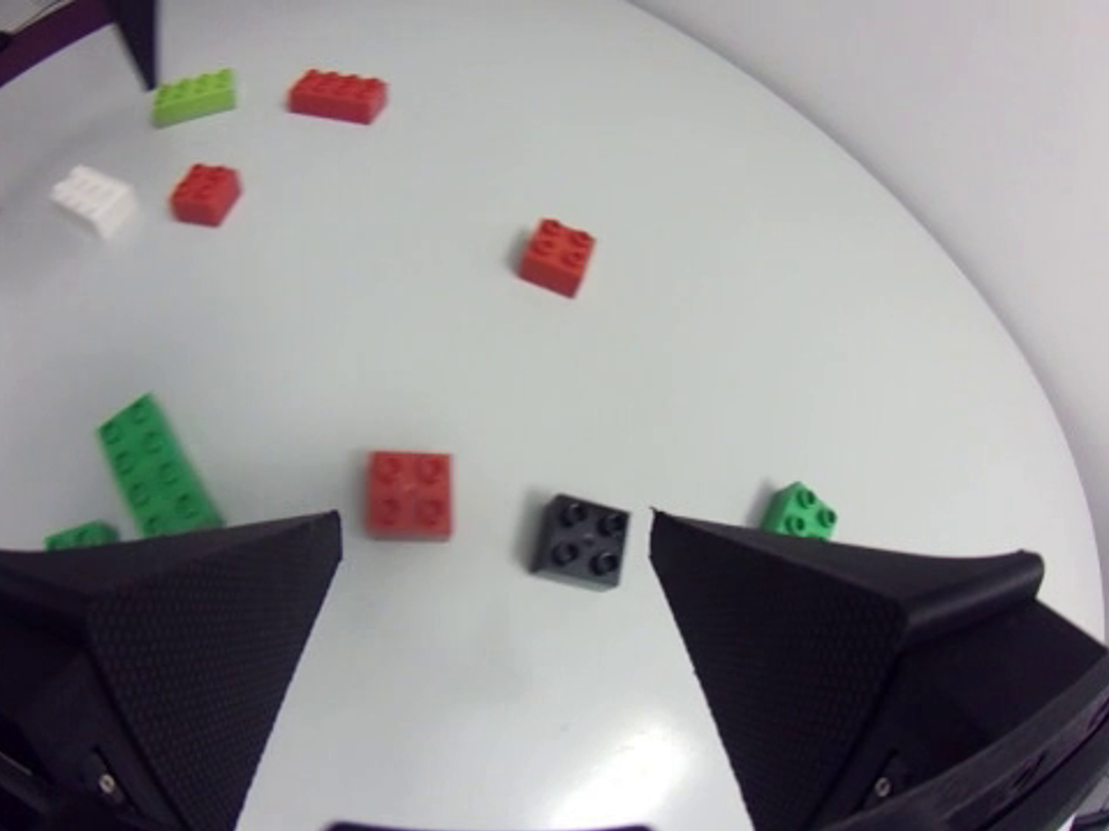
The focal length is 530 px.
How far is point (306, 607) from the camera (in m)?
0.10
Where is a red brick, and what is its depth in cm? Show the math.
Position in the image: (408, 491)
Endpoints: (408, 452), (408, 540)
Apparent size = 540 − 452 = 88 px
Actual size ≈ 3.3 cm
Depth = focal length × actual size ÷ apparent size = 530 × 3.3 ÷ 88 = 19.9 cm
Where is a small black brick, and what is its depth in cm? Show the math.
Position in the image: (589, 540)
Endpoints: (537, 532), (623, 552)
Apparent size = √((623 − 537)² + (552 − 532)²) = 88 px
Actual size ≈ 3.4 cm
Depth = focal length × actual size ÷ apparent size = 530 × 3.4 ÷ 88 = 20.5 cm
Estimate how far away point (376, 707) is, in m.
0.17
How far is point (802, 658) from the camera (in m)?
0.06
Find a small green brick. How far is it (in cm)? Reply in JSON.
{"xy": [797, 510], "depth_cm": 21.5}
